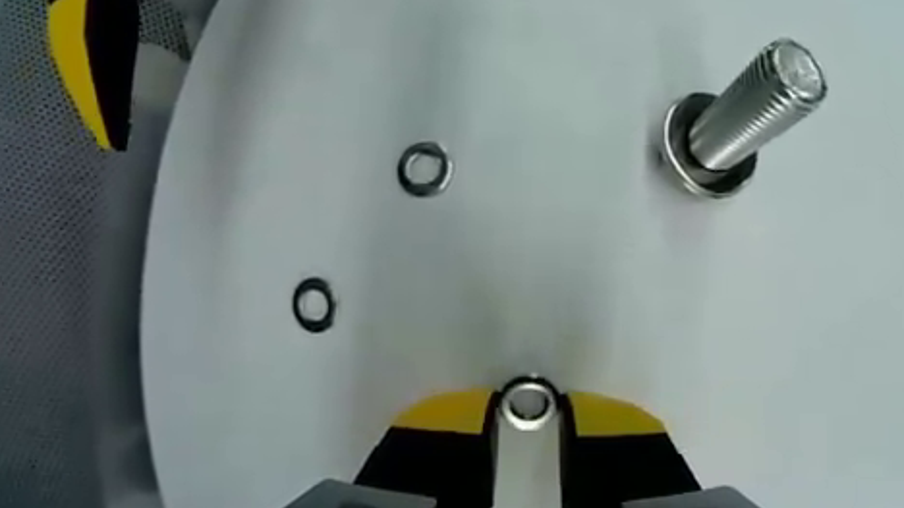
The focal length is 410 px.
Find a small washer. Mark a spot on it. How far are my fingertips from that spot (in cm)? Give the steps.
Where the fingertips would meet: pixel (525, 402), depth: about 12.5 cm
Small washer: pixel (427, 149), depth: about 13.8 cm
Forward = object depth - fingertip depth = 13.8 - 12.5 = 1.3 cm
Right of the fingertips: about -3.3 cm
Down from the fingertips: about -8.4 cm
Distance = sqrt(forward^2 + right^2 + down^2) = sqrt(1.3^2 + (-3.3)^2 + (-8.4)^2) = 9.1 cm
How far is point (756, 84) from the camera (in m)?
0.081
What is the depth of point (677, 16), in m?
0.149
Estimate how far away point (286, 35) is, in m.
0.151
